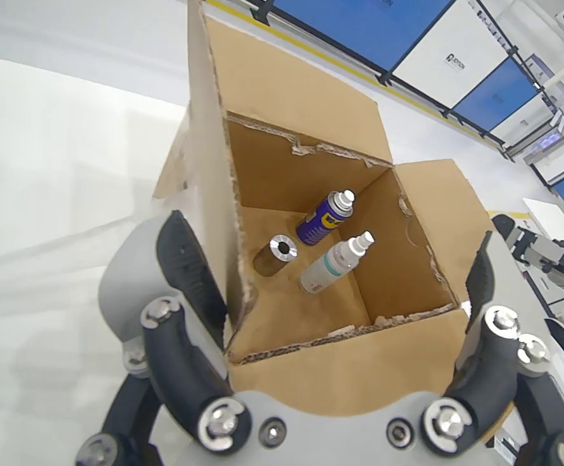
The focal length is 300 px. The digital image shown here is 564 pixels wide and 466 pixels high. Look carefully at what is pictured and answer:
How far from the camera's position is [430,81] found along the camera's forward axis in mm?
3194

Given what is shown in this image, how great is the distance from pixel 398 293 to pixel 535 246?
202 millimetres

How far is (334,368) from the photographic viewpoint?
226 mm

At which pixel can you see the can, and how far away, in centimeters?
(325, 216), 42.3 centimeters

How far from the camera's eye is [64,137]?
1.294 feet

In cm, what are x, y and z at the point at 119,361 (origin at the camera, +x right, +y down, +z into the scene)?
(-15.3, 12.2, 31.2)

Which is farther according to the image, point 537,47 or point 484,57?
point 537,47

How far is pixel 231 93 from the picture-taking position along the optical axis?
328mm

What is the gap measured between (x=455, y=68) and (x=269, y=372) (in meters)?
4.014

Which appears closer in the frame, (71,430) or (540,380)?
(540,380)

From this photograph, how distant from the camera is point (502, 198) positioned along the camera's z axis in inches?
126.03

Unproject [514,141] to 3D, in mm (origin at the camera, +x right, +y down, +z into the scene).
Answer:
(3821, -1512, 4333)

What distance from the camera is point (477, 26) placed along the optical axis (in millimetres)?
2647

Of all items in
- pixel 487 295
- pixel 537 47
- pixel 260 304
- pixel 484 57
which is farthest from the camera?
pixel 537 47

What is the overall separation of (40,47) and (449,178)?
5.141ft

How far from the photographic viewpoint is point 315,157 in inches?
15.94

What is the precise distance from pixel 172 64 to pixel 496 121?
4576 mm

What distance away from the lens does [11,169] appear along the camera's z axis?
349mm
